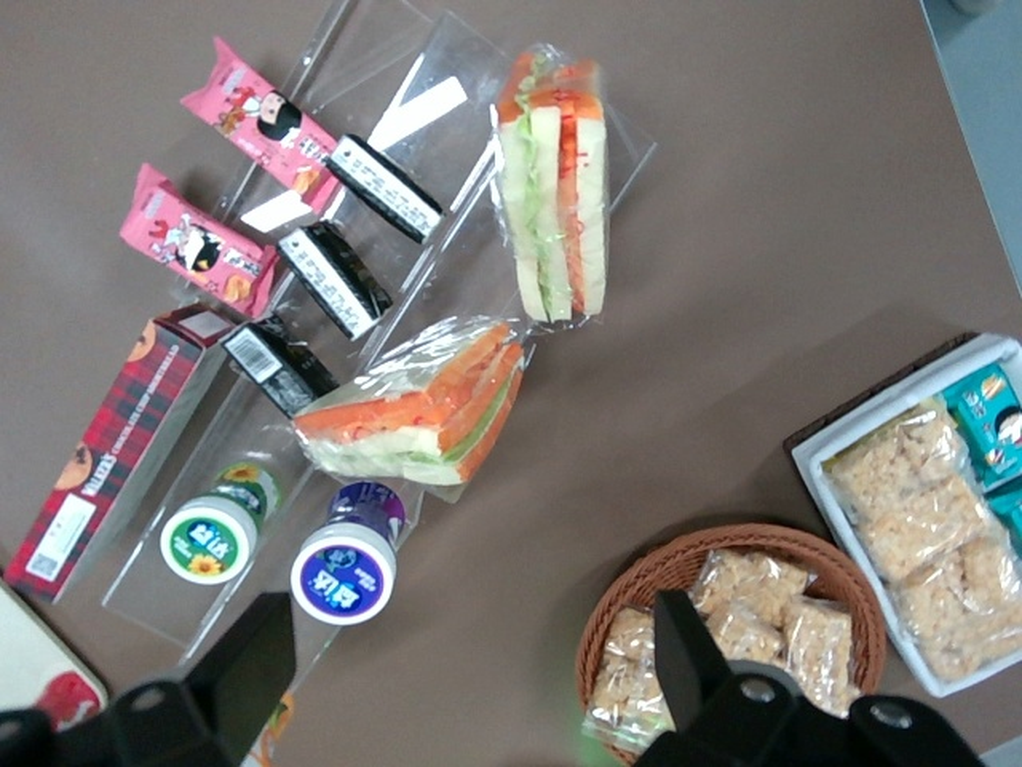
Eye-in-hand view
versus the long red tartan biscuit box at column 168, row 371, the sandwich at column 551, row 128 in camera depth: closer
Which way the sandwich moves to reach the long red tartan biscuit box at column 168, row 371, left or right in the image: left.
Sliding the sandwich over to the long red tartan biscuit box at column 168, row 371 would move it in the image in this vertical direction: down.
